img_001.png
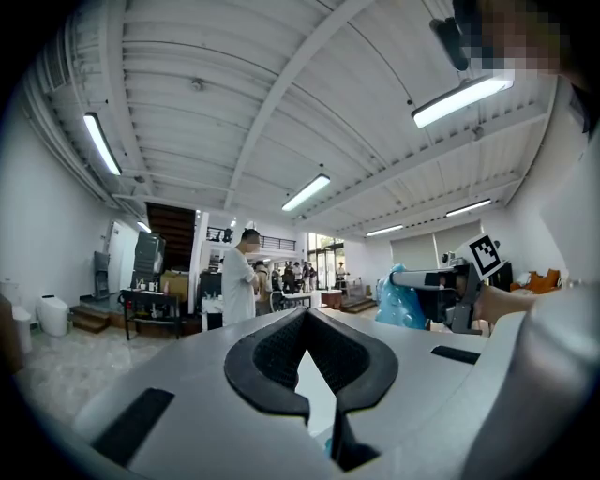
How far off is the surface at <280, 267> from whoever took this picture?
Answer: The surface at <280, 267> sits 21.9 feet from the camera.
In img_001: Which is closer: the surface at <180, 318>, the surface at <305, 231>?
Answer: Of the surface at <305, 231> and the surface at <180, 318>, the one nearer the lens is the surface at <180, 318>.
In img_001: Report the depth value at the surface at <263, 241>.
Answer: The depth of the surface at <263, 241> is 20.2 feet.
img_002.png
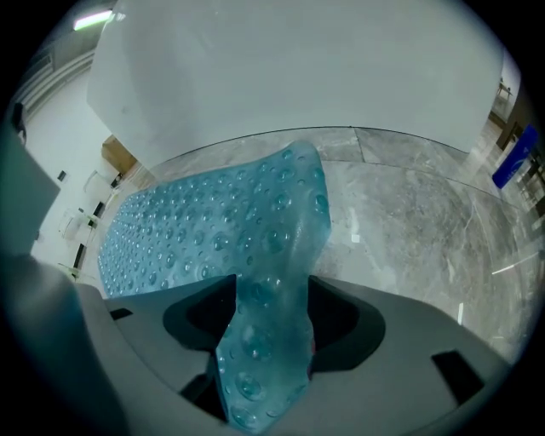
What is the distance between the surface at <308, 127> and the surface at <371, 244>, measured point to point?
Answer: The straight-line distance between the surface at <308, 127> and the surface at <371, 244> is 0.9 feet.
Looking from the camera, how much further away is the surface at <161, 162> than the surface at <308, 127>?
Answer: The camera's distance to the surface at <161, 162> is greater than its distance to the surface at <308, 127> by 0.7 feet.
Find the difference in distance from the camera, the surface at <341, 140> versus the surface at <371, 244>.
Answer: Depth-wise, the surface at <341, 140> exceeds the surface at <371, 244> by 0.3 feet.
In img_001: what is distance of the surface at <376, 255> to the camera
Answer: Looking through the camera, the surface at <376, 255> is about 18.1 feet away.
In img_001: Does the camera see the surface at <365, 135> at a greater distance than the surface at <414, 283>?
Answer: yep
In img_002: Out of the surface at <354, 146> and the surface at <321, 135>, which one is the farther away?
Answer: Of the surface at <354, 146> and the surface at <321, 135>, the camera is farther from the surface at <321, 135>.
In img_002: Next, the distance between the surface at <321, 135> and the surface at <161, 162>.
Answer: The segment joining the surface at <321, 135> and the surface at <161, 162> has a length of 2.2 feet.
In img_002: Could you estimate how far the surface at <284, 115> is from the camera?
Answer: The scene depth at the surface at <284, 115> is 0.8 feet.
